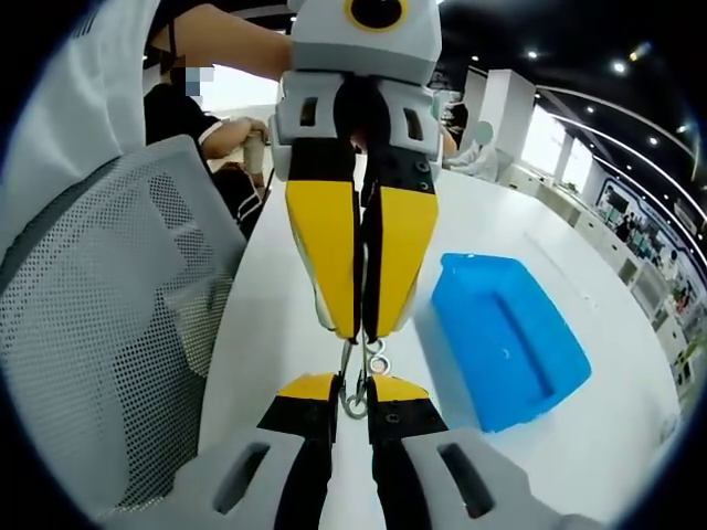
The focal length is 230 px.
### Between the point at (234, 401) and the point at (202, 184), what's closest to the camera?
The point at (234, 401)

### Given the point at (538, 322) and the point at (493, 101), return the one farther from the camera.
The point at (493, 101)

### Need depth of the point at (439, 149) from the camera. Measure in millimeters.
Roughly 88 mm

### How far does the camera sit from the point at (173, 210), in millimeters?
Roughly 185 mm

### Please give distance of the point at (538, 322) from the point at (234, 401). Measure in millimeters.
Roughly 291 mm

